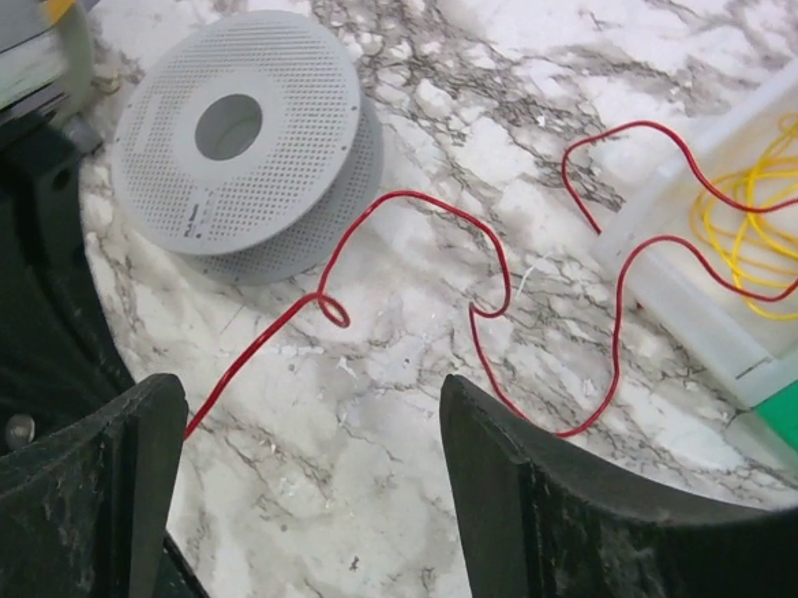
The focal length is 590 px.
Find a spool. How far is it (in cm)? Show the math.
Pixel: (232, 212)
Edge pixels: (167, 249), (339, 43)
Size in the image = √((339 - 167)² + (249 - 43)²) = 268 px
Physical size ≈ 18.8 cm
Depth = focal length × physical size / size in the image = 590 × 18.8 / 268 = 41.4 cm
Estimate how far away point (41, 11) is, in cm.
12.1
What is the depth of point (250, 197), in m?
0.402
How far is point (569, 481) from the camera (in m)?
0.080
